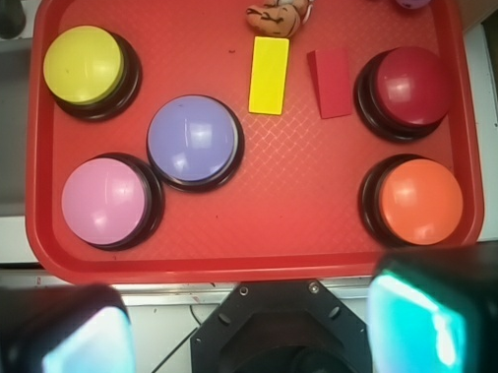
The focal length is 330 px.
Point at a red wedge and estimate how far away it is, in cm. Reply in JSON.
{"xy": [329, 82], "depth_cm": 29.1}
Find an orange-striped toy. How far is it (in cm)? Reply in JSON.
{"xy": [281, 10], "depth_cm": 28.0}
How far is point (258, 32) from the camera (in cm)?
30.8
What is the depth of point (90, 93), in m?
0.276
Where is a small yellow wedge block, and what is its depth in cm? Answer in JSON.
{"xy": [270, 75], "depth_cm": 28.8}
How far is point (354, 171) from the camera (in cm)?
29.9
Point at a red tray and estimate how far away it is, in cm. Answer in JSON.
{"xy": [280, 242], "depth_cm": 29.2}
